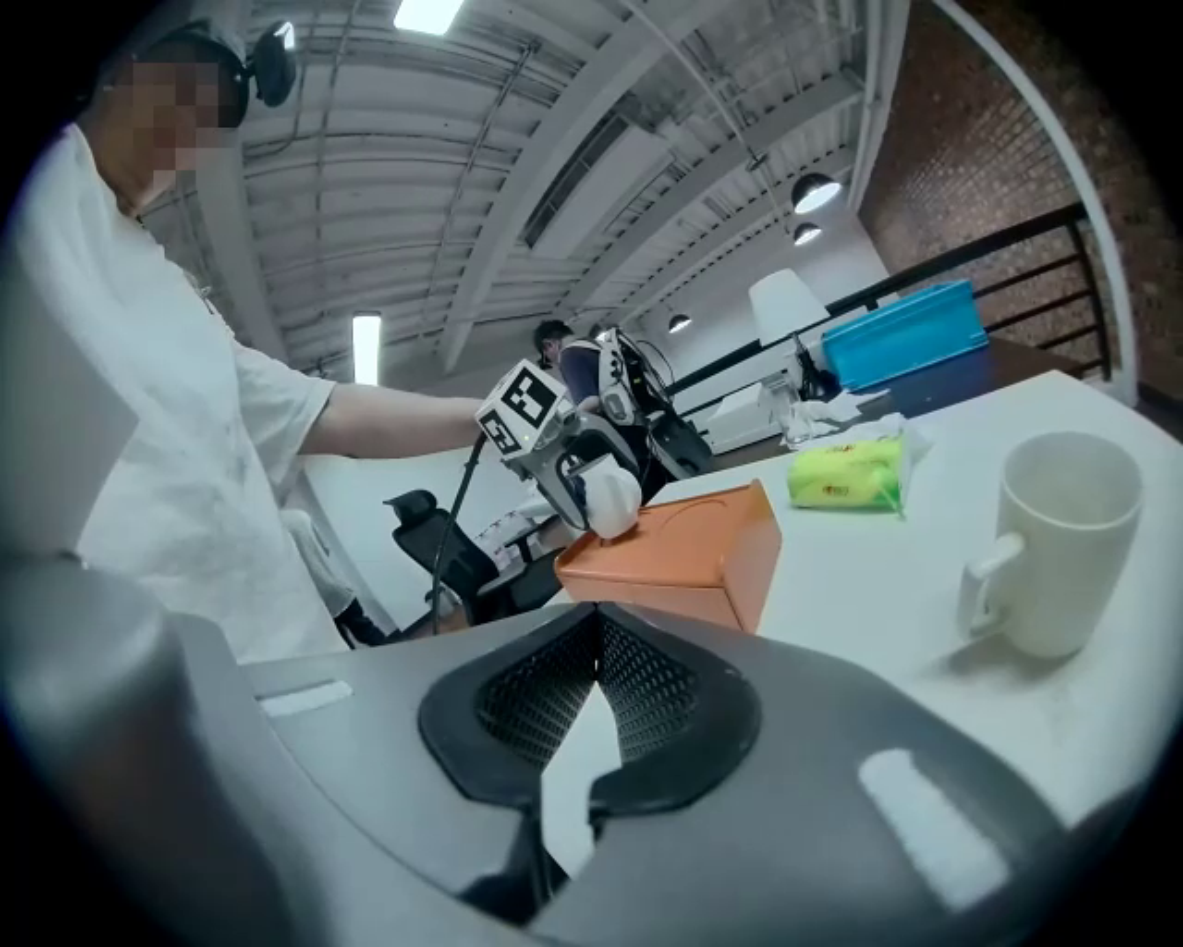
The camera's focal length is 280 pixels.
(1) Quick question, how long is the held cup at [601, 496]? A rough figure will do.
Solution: ~4 in
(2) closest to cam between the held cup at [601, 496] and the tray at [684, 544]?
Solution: the tray
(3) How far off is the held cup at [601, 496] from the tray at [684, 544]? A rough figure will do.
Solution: ~4 in
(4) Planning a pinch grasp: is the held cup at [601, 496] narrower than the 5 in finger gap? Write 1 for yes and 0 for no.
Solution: 1
